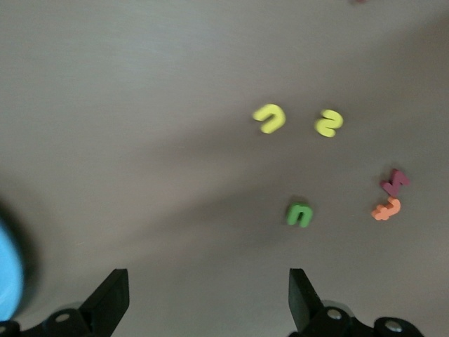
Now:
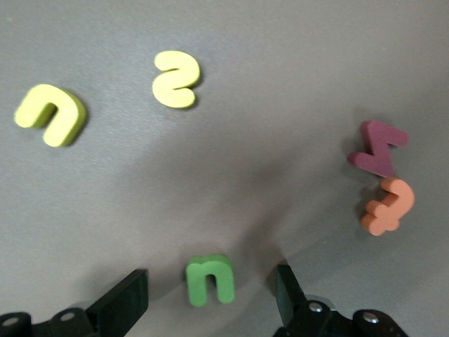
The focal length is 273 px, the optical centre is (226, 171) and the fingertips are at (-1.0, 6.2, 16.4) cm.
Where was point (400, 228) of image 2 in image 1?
[388, 220]
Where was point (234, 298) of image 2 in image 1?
[307, 226]
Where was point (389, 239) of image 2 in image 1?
[382, 223]
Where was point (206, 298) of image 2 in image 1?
[295, 222]
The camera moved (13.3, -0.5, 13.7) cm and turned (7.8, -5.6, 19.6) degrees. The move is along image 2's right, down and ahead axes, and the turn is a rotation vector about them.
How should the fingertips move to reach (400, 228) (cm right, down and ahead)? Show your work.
In image 1: (388, 220)
Lens distortion: too large to triangulate
Depth by eye ≈ 14.7 cm
Right of the camera = (x − centre x) × depth ÷ focal length = (400 − 226) × 14.7 ÷ 273 = 9.4 cm
Down from the camera = (y − centre y) × depth ÷ focal length = (228 − 171) × 14.7 ÷ 273 = 3.1 cm
From the fingertips = (right, down, depth) − fingertips = (9.4, 3.1, 14.7) − (-1.0, 6.2, 16.4) = (10.4, -3.1, -1.7) cm
Is that point where the fingertips would close? no
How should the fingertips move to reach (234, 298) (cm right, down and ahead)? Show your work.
In image 1: (307, 226)
Lens distortion: small
Without the rotation = (307, 226) rotated by (-7.8, 5.6, -19.6) degrees = (361, 230)
Parallax in x = 361 − 234 = 127 px
Pixels from centre = 361 − 226 = 135 px
Depth = (focal length × move right − pixels from centre × move ahead) ÷ parallax = (273 × 13.3 − 135 × 13.7) ÷ 127 = (3630.9 − 1849.5) ÷ 127 = 1781.4 ÷ 127 = 14.0 cm
Right of the camera = (x − centre x) × depth ÷ focal length = (234 − 226) × 14.0 ÷ 273 = 0.4 cm
Down from the camera = (y − centre y) × depth ÷ focal length = (298 − 171) × 14.0 ÷ 273 = 6.5 cm
From the fingertips = (right, down, depth) − fingertips = (0.4, 6.5, 14.0) − (-1.0, 6.2, 16.4) = (1.4, 0.3, -2.4) cm
Is that point where the fingertips would close? yes
